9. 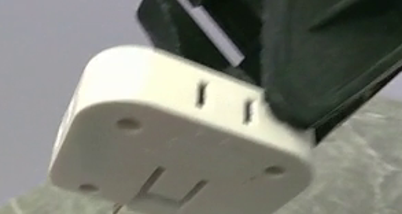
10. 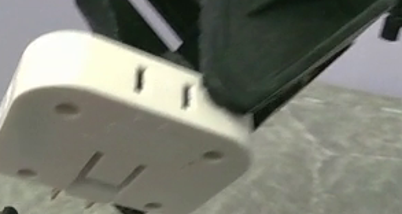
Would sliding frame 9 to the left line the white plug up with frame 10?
Yes

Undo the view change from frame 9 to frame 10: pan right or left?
Left

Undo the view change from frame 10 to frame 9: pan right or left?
Right

